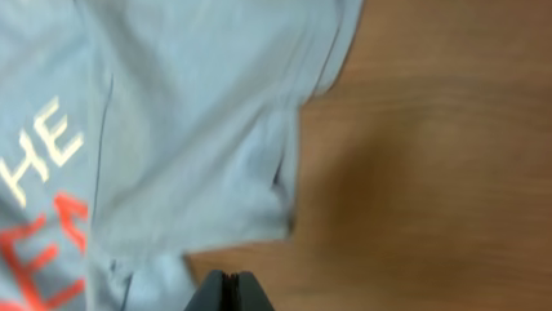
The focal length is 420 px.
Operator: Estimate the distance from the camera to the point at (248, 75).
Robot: 20.5 centimeters
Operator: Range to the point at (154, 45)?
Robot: 21.5 centimeters
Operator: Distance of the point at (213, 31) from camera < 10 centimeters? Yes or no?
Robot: no
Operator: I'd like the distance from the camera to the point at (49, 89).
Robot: 22.9 centimeters
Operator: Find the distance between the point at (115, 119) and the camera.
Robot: 22.1 centimeters
